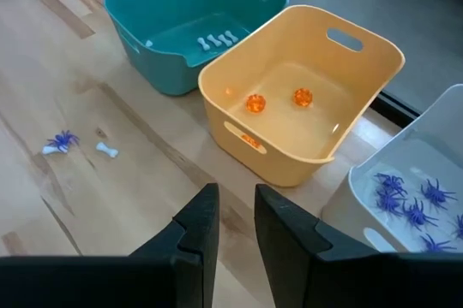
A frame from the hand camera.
Q: I want to add a text label beside the bone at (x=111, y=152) on its side facing the gripper. Should it go to the left or right of the bone?
A: right
Q: If a tool sits on the left side of the bone in the camera's view and pushes it sideways, will the bone move away from the gripper?
A: no
